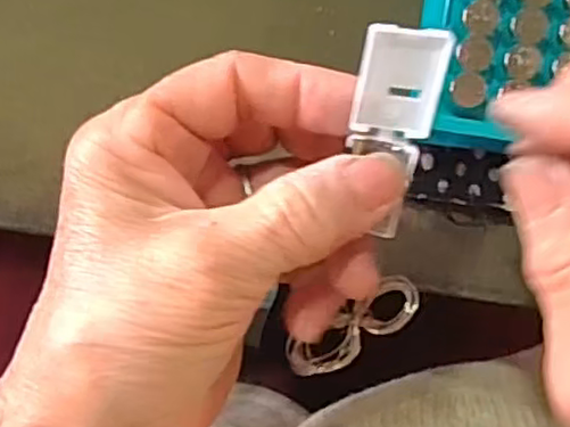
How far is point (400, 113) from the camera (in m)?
0.180
